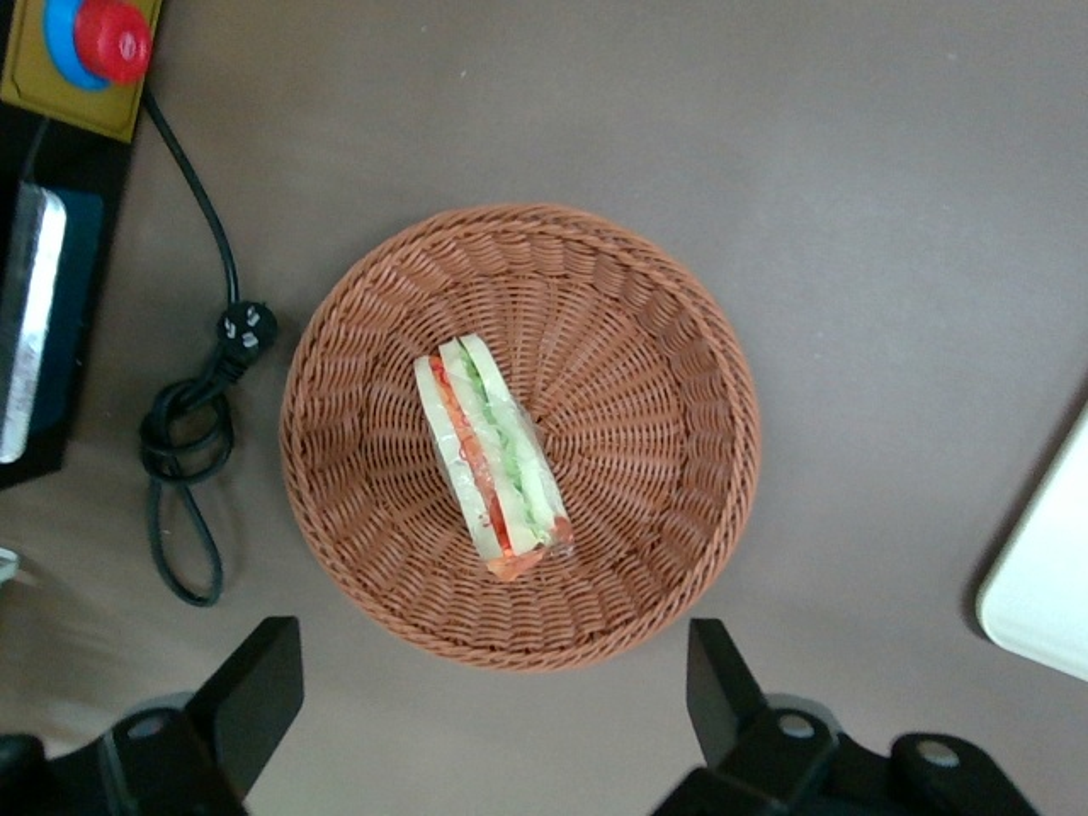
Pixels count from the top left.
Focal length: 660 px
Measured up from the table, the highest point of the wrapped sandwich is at 12.5 centimeters.
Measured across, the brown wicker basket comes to 29.1 centimeters.
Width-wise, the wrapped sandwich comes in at 5.1 centimeters.
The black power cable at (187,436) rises 3.1 centimeters from the table.
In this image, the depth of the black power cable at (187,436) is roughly 46.2 centimeters.
